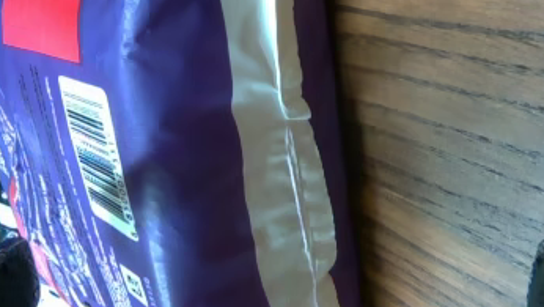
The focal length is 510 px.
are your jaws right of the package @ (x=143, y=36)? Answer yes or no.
yes

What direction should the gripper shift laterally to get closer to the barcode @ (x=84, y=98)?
left

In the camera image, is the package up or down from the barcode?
up

